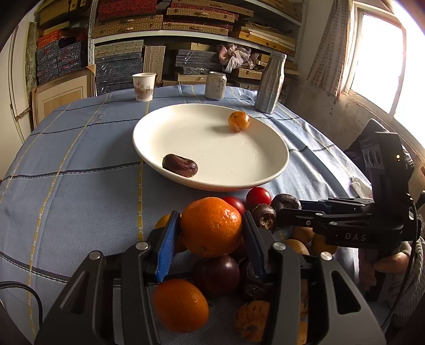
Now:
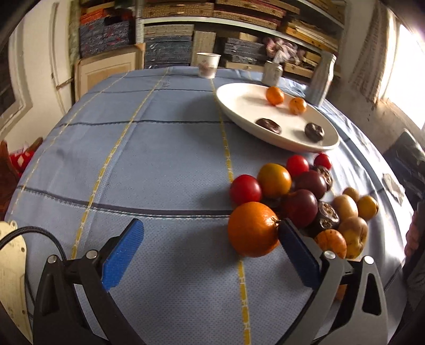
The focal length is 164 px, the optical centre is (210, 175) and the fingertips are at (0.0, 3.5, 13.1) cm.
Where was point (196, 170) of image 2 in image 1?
[105, 232]
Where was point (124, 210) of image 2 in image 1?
[53, 275]
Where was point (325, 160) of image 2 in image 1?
[261, 196]
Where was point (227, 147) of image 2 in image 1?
[141, 198]
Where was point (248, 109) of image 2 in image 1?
[170, 142]
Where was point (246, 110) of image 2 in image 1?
[167, 144]
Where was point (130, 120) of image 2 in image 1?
[58, 171]
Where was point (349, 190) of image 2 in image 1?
[300, 229]
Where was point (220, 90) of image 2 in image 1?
[140, 122]
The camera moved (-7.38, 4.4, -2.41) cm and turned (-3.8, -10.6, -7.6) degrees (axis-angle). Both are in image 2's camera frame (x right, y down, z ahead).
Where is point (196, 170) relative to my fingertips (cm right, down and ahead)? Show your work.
In image 1: (105, 232)
Lens distortion: too large to triangulate
Depth ≈ 18.9 cm
Right of the camera = (x - centre x) × depth / focal length = (196 - 210) × 18.9 / 164 = -1.6 cm
Down from the camera = (y - centre y) × depth / focal length = (170 - 175) × 18.9 / 164 = -0.6 cm
From the fingertips = (right, down, depth) - fingertips = (-1.6, -0.6, 18.9) - (0.0, 3.5, 13.1) = (-1.6, -4.1, 5.8) cm
Is that point where the fingertips would close? no
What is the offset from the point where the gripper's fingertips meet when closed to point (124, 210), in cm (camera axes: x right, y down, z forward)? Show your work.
In image 1: (53, 275)
Lens distortion: too large to triangulate
Depth ≈ 14.4 cm
Right of the camera ≈ -8.5 cm
Down from the camera ≈ 3.5 cm
From the fingertips = (right, down, depth) - fingertips = (-8.5, 3.5, 14.4) - (0.0, 3.5, 13.1) = (-8.5, 0.0, 1.3) cm
Is that point where the fingertips would close? no
